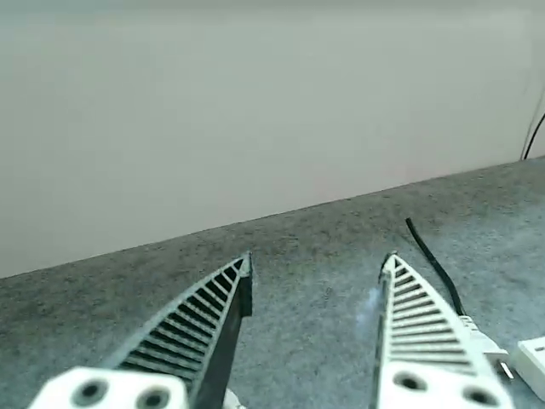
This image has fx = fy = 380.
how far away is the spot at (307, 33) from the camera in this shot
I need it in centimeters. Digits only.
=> 35.3
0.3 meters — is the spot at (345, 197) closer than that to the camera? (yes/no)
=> no
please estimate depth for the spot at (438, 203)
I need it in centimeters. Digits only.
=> 43.6
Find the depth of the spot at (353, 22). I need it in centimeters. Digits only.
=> 36.7
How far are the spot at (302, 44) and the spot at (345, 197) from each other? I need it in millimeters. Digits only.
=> 179
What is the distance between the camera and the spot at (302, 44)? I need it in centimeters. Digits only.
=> 35.6
